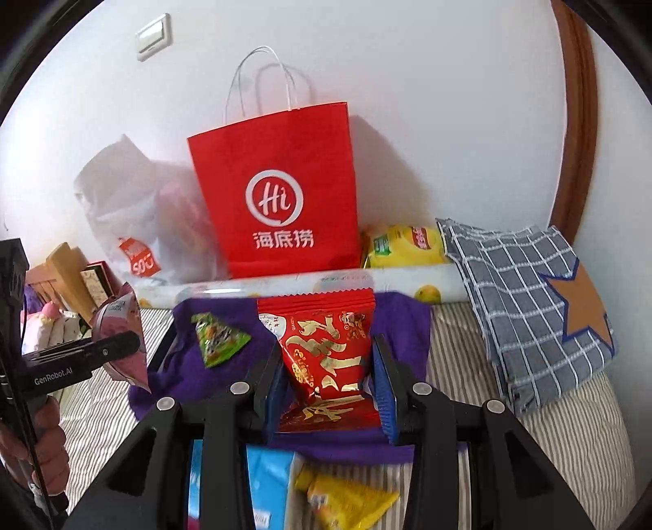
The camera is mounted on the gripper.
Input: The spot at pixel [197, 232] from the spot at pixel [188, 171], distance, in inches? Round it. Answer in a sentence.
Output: The actual distance between the spot at pixel [197, 232] and the spot at pixel [188, 171] is close to 5 inches.
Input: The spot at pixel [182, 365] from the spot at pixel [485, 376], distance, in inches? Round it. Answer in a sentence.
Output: The actual distance between the spot at pixel [182, 365] and the spot at pixel [485, 376] is close to 15 inches.
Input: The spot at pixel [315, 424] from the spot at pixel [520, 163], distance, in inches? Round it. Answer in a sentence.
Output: The actual distance between the spot at pixel [315, 424] and the spot at pixel [520, 163] is close to 21 inches.
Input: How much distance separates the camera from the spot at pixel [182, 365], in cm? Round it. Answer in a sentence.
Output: In camera coordinates, the spot at pixel [182, 365] has a depth of 29 centimeters.
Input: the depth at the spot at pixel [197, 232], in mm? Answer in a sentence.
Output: The z-distance from the camera to the spot at pixel [197, 232] is 393 millimeters.
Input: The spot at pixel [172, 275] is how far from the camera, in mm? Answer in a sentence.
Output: The spot at pixel [172, 275] lies at roughly 379 millimeters from the camera.
